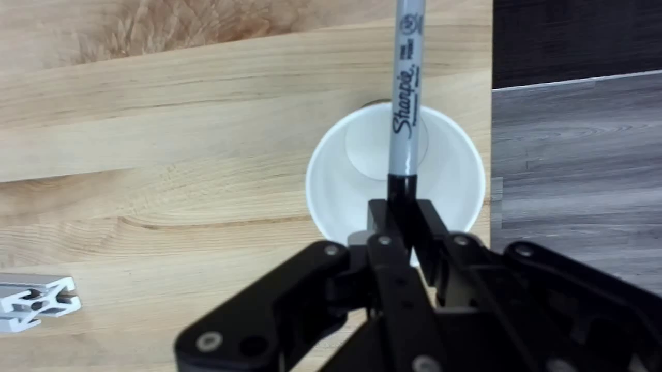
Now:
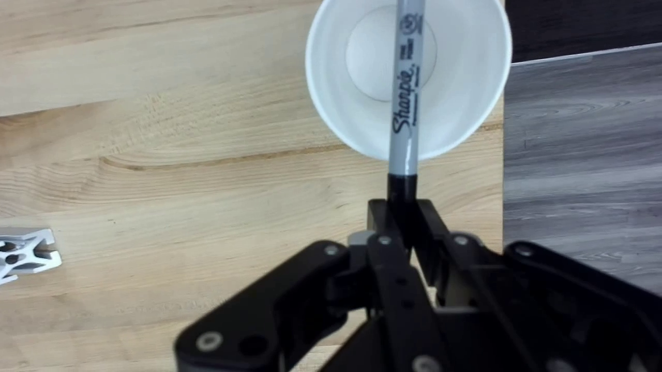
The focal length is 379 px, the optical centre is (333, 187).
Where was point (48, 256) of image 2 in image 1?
[69, 301]
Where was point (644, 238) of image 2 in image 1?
[644, 259]
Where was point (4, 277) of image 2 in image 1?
[29, 321]
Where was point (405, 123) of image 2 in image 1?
moved
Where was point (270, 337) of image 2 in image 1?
on the gripper
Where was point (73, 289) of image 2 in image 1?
[90, 329]
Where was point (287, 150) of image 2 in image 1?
[290, 216]
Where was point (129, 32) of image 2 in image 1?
[148, 111]
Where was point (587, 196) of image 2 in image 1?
[588, 217]
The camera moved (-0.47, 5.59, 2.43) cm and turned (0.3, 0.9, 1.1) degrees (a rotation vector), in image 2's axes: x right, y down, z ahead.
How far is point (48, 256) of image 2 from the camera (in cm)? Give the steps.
Match in image 1: (69, 301)
Lens distortion: small
Without the rotation = (69, 301) rotated by (-0.3, -0.9, -1.1) degrees = (62, 310)
Shift in y = 310 - 256 = 54 px
Pixels from centre = 310 - 187 = 123 px
Depth = (focal length * move down - pixels from centre * move ahead) / shift = (379 * 5.59 - 123 * 2.43) / 54 = (2118.61 - 298.89) / 54 = 1819.72 / 54 = 33.7 cm
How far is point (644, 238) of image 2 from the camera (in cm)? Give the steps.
Match in image 1: (644, 259)
Lens distortion: small
Without the rotation = (644, 259) rotated by (-0.3, -0.9, -1.1) degrees = (636, 254)
Shift in y = 254 - 238 = 16 px
Pixels from centre = 254 - 187 = 67 px
Depth = (focal length * move down - pixels from centre * move ahead) / shift = (379 * 5.59 - 67 * 2.43) / 16 = (2118.61 - 162.81) / 16 = 1955.8 / 16 = 122.2 cm
